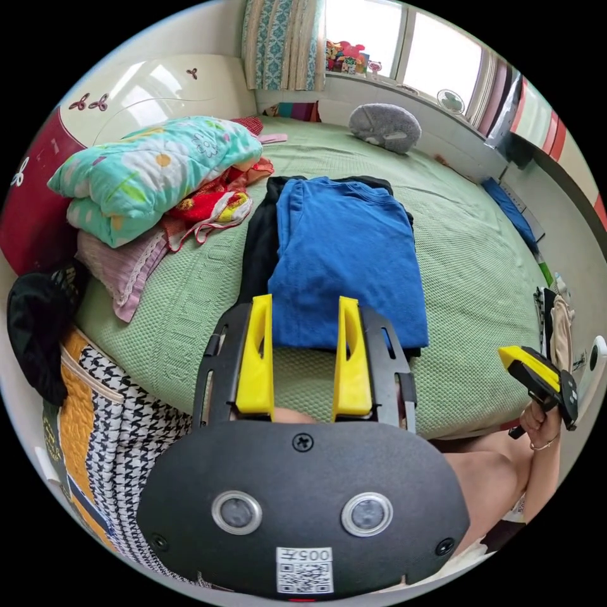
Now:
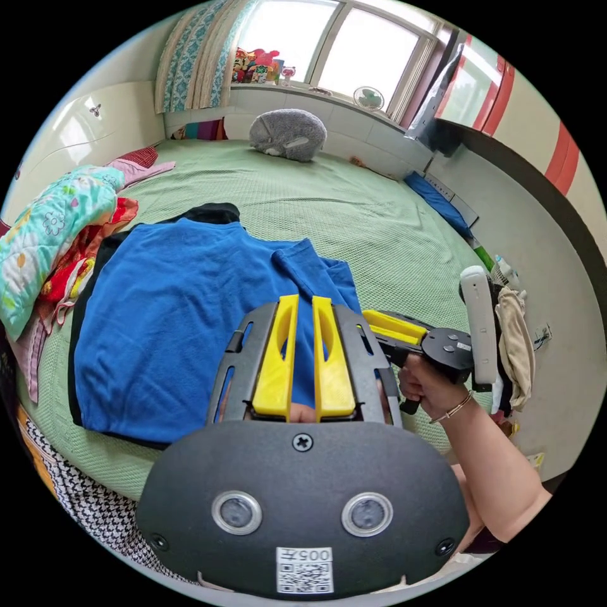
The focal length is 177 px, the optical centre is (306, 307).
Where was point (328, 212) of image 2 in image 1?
[439, 204]
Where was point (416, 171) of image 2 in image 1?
[493, 177]
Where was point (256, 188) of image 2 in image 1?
[379, 172]
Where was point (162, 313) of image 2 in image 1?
[376, 243]
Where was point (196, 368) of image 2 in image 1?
[402, 287]
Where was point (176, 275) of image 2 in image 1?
[377, 220]
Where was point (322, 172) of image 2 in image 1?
[418, 166]
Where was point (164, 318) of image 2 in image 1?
[378, 246]
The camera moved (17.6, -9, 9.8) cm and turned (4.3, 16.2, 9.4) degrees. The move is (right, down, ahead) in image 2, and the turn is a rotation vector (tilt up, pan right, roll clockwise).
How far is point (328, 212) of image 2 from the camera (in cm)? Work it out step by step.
Match in image 1: (439, 204)
Lens distortion: too large to triangulate
Depth by eye: about 44.2 cm
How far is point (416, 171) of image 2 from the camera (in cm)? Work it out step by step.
Match in image 1: (493, 177)
Lens distortion: too large to triangulate
Depth by eye: about 106.0 cm
